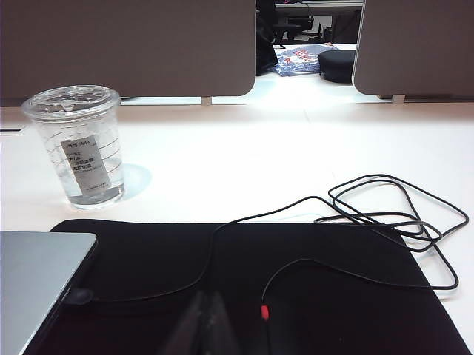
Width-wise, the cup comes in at 8 cm.
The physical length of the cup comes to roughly 14 cm.
